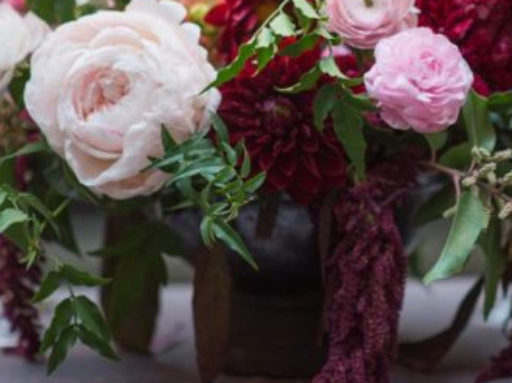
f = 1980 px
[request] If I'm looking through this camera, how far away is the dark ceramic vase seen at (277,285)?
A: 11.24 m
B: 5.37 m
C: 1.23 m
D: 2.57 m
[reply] C: 1.23 m
